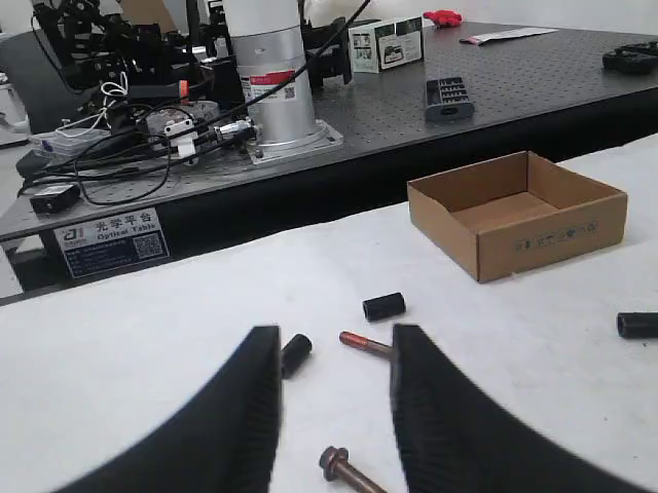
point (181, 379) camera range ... 374 millimetres
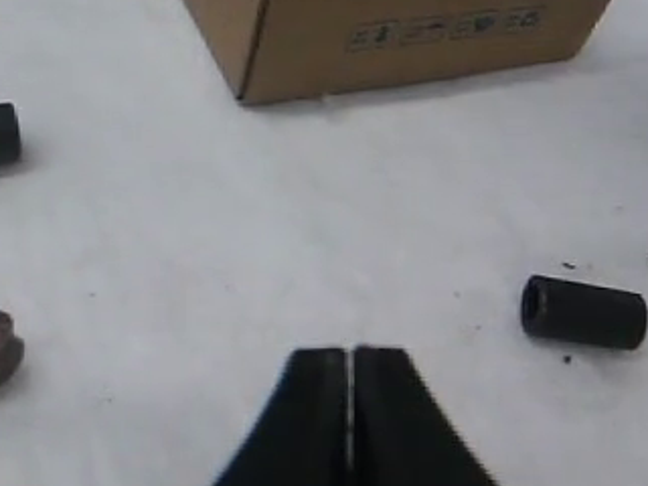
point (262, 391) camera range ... 263 millimetres
